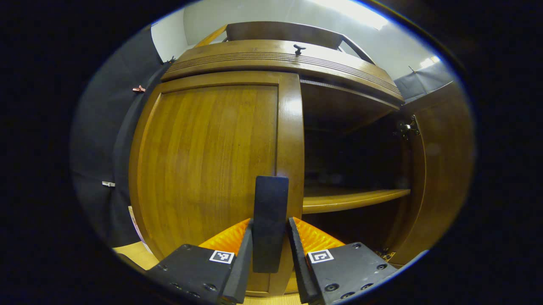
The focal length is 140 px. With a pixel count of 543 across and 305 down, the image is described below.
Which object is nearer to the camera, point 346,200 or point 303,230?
point 303,230

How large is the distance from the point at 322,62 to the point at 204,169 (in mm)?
285

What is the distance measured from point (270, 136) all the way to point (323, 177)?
1.427 feet

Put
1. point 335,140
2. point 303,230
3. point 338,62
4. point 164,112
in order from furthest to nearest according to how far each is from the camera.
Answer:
point 335,140 > point 338,62 > point 164,112 > point 303,230

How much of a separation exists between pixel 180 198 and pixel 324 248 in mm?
167

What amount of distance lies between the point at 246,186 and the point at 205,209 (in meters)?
0.061

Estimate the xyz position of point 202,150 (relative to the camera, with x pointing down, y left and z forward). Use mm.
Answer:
(-6, 80, 149)

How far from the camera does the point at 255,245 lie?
10.2cm

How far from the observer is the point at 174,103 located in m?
0.162

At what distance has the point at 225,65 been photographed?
17.6 cm

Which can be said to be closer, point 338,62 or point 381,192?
point 338,62

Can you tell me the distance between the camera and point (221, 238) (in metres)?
0.087

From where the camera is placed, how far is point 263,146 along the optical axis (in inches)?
5.99

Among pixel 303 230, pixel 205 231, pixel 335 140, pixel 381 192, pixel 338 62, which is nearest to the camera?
pixel 303 230

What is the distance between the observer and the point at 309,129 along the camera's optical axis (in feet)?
1.726

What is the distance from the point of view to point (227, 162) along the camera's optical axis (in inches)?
5.83

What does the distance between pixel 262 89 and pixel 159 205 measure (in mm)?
237

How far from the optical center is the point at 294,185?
14.4cm

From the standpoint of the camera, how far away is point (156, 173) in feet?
0.462

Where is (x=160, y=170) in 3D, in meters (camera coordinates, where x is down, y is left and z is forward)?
(0.024, 0.150, 0.142)

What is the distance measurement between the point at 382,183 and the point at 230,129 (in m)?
0.399

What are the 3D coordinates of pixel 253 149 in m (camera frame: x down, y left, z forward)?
(-0.007, 0.018, 0.152)

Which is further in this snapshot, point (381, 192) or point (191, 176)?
point (381, 192)
